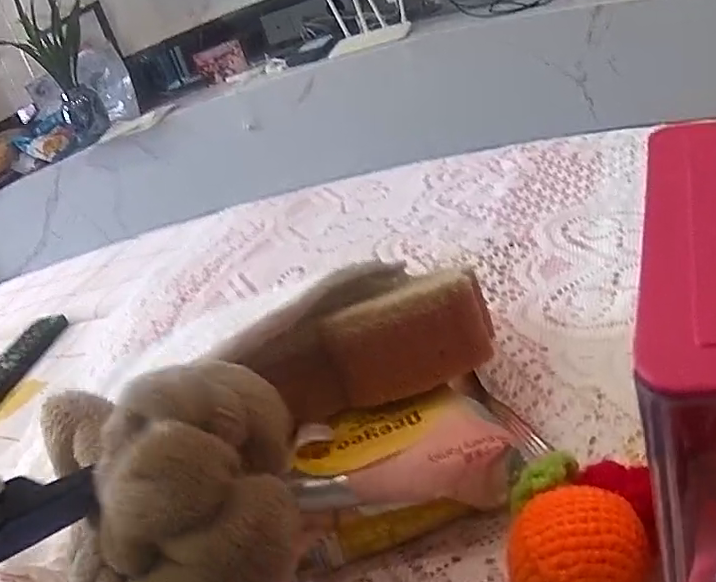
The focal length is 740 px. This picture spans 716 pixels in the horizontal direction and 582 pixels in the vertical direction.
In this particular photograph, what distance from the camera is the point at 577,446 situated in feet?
0.857

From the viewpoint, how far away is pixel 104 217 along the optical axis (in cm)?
211.1

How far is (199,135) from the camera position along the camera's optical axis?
74.56 inches

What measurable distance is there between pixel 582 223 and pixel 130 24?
197.1 cm

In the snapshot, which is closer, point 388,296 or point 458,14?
point 388,296

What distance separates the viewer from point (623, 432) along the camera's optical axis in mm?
258

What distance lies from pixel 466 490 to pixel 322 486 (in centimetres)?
4.5

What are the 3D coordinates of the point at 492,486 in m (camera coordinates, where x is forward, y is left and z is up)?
(0.228, -0.042, -0.061)

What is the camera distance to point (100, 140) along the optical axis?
199.1 cm

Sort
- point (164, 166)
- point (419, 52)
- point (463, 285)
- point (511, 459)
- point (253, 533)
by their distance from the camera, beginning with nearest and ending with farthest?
point (253, 533) → point (511, 459) → point (463, 285) → point (419, 52) → point (164, 166)

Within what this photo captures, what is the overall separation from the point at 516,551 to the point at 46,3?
7.459ft

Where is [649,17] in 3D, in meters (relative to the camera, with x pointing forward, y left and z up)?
(1.439, -0.587, 0.607)

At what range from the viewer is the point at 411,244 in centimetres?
43.9

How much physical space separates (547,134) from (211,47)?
982 mm

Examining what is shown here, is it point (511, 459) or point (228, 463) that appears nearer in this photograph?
point (228, 463)

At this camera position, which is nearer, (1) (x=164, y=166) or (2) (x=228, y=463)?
(2) (x=228, y=463)

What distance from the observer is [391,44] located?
1.643 m

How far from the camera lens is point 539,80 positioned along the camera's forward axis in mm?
1593

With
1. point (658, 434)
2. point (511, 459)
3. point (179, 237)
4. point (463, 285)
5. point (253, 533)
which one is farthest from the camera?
point (179, 237)

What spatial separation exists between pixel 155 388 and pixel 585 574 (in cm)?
12.7

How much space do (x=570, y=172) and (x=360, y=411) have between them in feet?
0.914

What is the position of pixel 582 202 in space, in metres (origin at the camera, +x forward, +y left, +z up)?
(0.425, -0.129, 0.055)

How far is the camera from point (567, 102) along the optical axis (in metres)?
1.599
